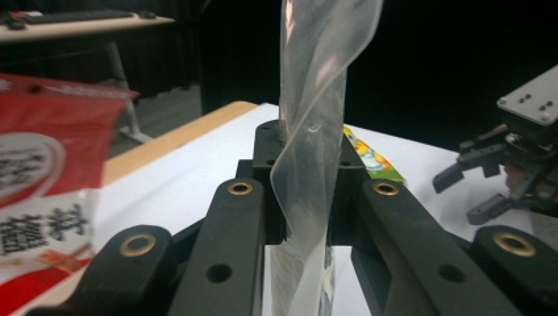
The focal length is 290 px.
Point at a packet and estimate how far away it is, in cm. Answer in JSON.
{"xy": [58, 115], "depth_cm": 20.4}
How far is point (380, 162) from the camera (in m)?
0.422
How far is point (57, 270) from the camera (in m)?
0.224
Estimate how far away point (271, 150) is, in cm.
9.8
